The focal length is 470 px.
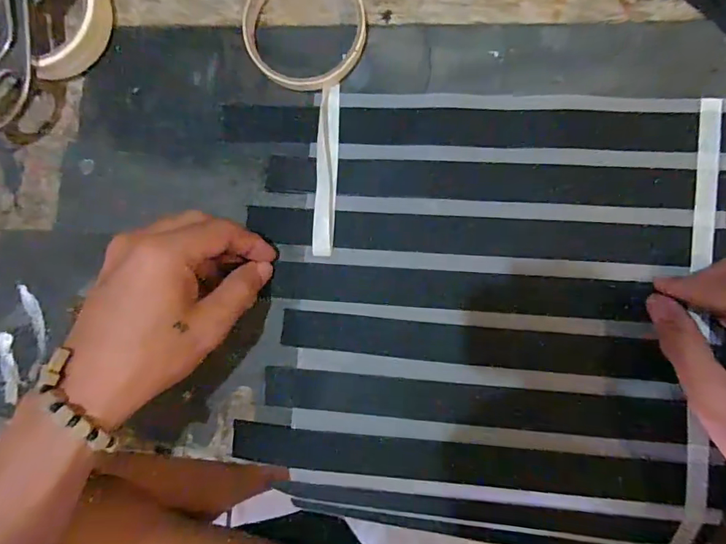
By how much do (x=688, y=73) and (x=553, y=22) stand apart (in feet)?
0.302

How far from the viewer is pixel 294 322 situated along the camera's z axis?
12.93 inches

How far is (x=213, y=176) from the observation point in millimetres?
334

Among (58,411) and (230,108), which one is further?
(230,108)

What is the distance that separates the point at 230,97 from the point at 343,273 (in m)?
0.149

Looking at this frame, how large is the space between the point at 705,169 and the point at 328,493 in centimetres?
32.4

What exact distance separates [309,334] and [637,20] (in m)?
0.299

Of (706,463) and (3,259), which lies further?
(3,259)

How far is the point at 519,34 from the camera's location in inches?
12.24

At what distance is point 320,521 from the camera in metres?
0.455

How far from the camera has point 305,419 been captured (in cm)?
32.5

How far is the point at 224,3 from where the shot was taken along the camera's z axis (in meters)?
0.330

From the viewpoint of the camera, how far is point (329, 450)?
1.080 ft

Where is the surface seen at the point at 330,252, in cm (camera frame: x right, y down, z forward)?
(-2.3, -1.3, 32.1)

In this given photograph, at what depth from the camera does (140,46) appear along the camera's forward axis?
1.101ft

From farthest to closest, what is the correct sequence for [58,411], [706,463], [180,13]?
[180,13]
[706,463]
[58,411]

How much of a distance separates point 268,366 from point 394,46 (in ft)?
0.772

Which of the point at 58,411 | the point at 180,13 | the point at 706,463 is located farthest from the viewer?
the point at 180,13

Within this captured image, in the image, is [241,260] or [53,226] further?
[53,226]

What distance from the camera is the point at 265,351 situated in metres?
0.325

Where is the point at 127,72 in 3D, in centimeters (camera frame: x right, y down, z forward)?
(-17.2, -14.6, 33.9)

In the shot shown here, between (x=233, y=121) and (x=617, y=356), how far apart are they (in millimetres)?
301

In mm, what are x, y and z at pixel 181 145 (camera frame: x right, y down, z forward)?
(-130, -91, 335)
